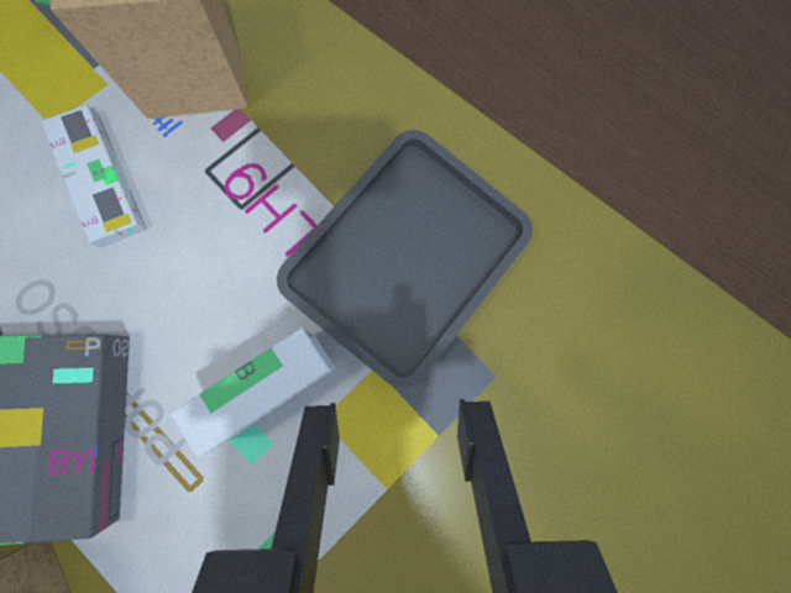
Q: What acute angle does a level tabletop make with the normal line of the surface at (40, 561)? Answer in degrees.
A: 0°
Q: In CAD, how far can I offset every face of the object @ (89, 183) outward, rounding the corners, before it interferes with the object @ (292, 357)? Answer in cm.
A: 11.1cm
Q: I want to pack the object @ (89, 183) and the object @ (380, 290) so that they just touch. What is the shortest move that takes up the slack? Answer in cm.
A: 8.8cm
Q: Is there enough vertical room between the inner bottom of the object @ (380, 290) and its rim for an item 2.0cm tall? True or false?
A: false
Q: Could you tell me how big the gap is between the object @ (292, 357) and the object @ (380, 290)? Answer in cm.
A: 0.6cm
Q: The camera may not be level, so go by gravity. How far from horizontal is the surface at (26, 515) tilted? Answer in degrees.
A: 0°
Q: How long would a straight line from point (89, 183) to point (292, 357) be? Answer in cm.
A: 16.9cm
